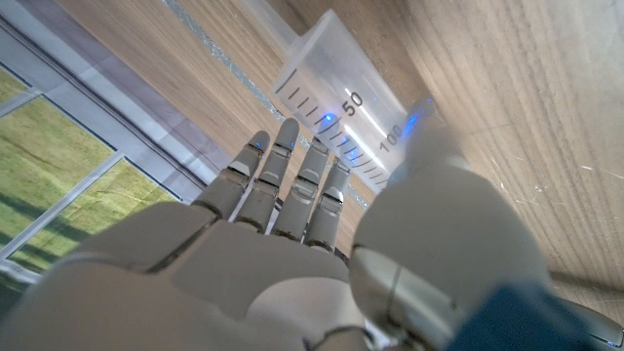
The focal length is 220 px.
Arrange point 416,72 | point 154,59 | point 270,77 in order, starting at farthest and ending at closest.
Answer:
point 154,59 → point 270,77 → point 416,72

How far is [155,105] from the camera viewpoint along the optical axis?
428 mm

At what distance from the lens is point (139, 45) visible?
0.328 metres

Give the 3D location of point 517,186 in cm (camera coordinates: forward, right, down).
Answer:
(19.7, 18.2, 0.3)

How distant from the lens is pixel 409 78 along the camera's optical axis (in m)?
0.170

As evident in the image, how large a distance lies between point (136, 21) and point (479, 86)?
40.2cm

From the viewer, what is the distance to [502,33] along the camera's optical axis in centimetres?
12.5

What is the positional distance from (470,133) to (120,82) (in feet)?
1.804

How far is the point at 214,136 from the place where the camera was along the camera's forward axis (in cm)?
45.7

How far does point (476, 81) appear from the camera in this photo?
0.150 m

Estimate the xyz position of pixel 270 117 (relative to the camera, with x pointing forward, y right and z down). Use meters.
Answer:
(0.304, -0.063, -0.085)

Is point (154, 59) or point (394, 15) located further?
point (154, 59)

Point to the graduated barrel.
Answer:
(335, 102)

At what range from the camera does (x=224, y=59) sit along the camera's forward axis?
0.261 m

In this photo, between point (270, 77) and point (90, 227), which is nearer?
point (270, 77)

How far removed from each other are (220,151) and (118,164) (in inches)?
6.90

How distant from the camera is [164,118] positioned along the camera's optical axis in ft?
1.423

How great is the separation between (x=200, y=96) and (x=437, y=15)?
0.348m
